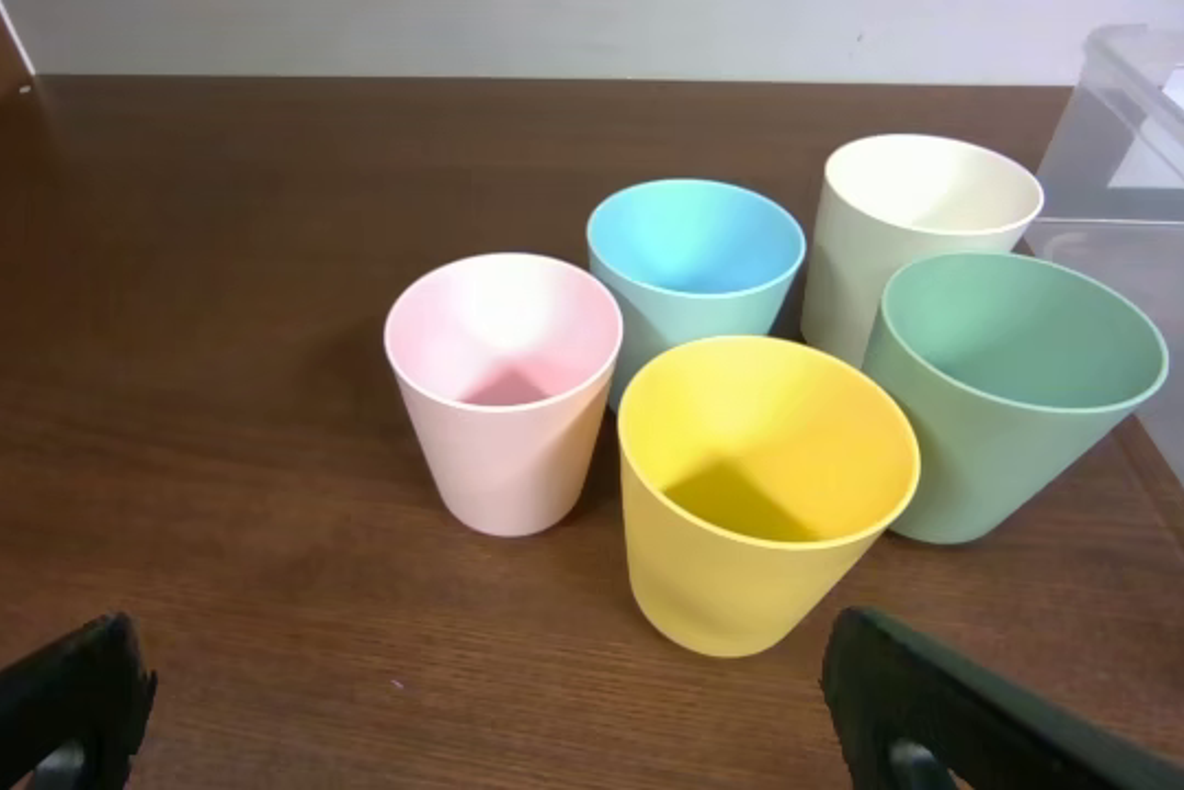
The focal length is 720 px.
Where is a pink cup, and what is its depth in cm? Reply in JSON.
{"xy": [503, 328], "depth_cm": 26.8}
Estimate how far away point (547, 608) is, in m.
0.248
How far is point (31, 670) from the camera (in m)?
0.075
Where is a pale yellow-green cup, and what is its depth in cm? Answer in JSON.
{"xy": [766, 437], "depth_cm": 23.2}
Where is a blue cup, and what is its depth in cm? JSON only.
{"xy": [698, 244], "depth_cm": 29.4}
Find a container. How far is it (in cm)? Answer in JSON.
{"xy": [1112, 229], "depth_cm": 35.1}
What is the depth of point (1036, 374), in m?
0.243
